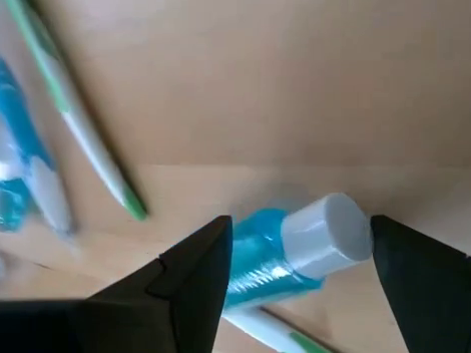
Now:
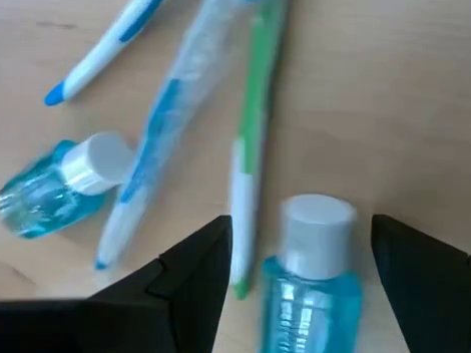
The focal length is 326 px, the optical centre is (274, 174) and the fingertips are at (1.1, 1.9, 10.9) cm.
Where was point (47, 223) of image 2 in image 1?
[19, 213]
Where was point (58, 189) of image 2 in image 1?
out of view
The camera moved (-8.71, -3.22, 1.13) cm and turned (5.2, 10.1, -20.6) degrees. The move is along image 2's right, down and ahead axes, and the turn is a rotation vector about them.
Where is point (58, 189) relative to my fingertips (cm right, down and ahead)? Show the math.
In image 1: out of view, so can't triangulate
Depth ≈ 14.3 cm
Right of the camera = (x − centre x) × depth ÷ focal length = (58 − 274) × 14.3 ÷ 326 = -9.5 cm
Down from the camera = (y − centre y) × depth ÷ focal length = (189 − 174) × 14.3 ÷ 326 = 0.7 cm
From the fingertips = (right, down, depth) − fingertips = (-9.5, 0.7, 14.3) − (1.1, 1.9, 10.9) = (-10.6, -1.2, 3.4) cm
Is that point where the fingertips would close? no
